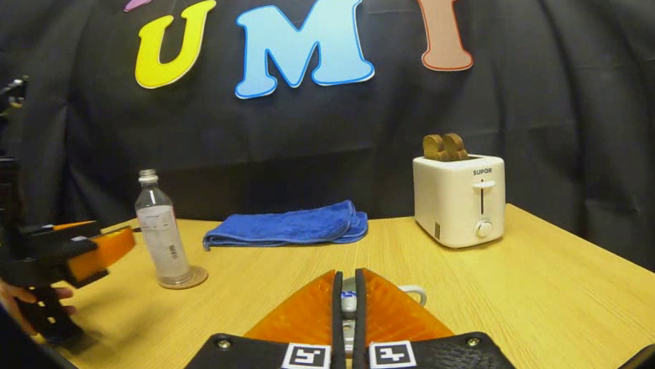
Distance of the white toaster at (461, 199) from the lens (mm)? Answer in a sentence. The range from the camera to the white toaster at (461, 199) is 390 mm.
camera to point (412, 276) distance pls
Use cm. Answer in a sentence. From where the picture was taken, point (412, 276) is about 36.2 cm away.
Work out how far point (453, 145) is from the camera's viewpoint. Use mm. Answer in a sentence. In this image, the depth of point (453, 145) is roughly 458 mm.
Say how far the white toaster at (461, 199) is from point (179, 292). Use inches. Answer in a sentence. The estimated distance from point (179, 292) to the white toaster at (461, 199) is 18.6 in.
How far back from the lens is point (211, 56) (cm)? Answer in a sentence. The estimated depth of point (211, 56) from the camera is 61.6 cm.
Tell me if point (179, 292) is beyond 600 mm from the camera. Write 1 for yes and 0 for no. 0
